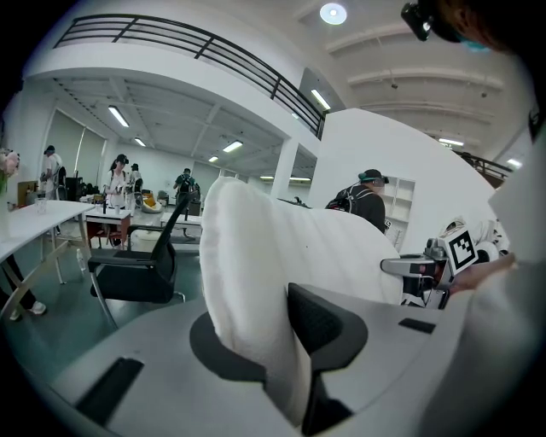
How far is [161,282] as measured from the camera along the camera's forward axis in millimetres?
469

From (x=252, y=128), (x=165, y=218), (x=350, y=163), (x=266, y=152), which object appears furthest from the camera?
(x=266, y=152)

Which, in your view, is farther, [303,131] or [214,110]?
[303,131]

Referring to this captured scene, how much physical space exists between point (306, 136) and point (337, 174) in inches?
41.60

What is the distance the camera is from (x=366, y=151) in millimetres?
1941

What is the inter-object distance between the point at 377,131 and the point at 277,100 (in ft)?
6.611

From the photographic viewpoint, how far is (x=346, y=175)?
2.243 metres

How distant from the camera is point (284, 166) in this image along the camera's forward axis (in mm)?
2374

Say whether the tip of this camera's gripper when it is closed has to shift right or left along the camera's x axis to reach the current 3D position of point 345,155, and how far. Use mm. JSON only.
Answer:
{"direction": "right", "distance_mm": 1412}

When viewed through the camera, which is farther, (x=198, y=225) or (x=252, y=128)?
(x=252, y=128)

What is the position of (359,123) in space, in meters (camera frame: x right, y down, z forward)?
(1.747, -2.012, 2.025)

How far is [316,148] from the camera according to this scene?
2.758 metres

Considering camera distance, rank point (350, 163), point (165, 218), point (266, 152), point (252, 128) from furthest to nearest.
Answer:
point (266, 152)
point (252, 128)
point (350, 163)
point (165, 218)

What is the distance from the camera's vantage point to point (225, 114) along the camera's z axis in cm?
213.7

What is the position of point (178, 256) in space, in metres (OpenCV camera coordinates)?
(-1.365, 0.517, 1.536)

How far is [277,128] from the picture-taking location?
2.030 m

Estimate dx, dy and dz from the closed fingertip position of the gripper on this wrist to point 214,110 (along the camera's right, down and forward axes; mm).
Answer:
(-1108, -2032, 1675)

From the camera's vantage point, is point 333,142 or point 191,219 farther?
point 333,142

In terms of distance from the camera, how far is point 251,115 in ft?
5.808

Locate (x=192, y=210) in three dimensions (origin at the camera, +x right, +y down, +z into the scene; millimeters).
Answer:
(-2826, -324, 3940)

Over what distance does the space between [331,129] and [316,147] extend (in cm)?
58.4

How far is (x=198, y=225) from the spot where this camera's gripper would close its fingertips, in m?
2.014

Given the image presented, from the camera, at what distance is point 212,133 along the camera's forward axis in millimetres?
3035

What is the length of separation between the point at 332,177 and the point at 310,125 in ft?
4.835

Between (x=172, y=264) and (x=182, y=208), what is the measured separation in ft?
1.774

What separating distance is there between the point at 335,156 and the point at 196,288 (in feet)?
10.606
